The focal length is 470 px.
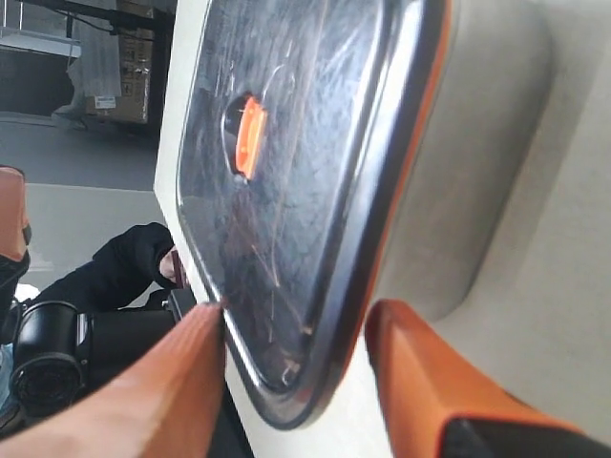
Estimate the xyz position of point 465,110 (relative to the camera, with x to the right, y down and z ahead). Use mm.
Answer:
(47, -29, 137)

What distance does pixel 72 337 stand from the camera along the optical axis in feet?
1.596

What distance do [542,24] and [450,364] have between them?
122mm

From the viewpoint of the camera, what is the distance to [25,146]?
181.3cm

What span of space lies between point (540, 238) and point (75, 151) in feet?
6.462

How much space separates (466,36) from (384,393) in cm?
9.4

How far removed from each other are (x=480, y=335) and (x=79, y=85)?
207.8cm

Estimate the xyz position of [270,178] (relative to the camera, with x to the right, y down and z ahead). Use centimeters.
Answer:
(-1.1, -1.0, 15.8)

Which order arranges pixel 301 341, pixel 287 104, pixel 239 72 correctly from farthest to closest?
1. pixel 239 72
2. pixel 287 104
3. pixel 301 341

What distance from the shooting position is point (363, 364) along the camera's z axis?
0.774 ft

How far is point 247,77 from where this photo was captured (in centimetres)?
19.2

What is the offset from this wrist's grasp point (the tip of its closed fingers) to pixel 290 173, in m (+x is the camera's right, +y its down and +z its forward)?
(-0.004, -0.043, 0.025)

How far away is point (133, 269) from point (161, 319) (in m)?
0.623

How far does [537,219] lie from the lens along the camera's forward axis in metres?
0.151

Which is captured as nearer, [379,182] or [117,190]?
[379,182]

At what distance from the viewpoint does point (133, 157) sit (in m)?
1.891

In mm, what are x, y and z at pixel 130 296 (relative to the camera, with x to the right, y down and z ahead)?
(-413, 208, 1125)

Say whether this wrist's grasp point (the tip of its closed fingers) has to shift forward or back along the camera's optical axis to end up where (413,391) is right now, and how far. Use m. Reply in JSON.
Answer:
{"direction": "back", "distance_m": 0.032}

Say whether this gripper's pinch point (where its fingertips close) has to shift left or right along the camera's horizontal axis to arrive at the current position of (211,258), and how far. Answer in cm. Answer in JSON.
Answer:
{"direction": "left", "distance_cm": 4.0}

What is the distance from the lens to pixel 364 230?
112mm

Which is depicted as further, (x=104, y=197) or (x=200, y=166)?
(x=104, y=197)

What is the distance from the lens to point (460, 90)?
13.2 cm

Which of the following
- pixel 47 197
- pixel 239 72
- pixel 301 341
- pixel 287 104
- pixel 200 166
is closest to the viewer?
pixel 301 341

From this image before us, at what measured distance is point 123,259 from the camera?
1113 mm

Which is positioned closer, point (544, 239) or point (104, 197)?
point (544, 239)

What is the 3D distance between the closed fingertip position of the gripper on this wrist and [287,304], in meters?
0.019

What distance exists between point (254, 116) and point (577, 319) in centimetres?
12.6
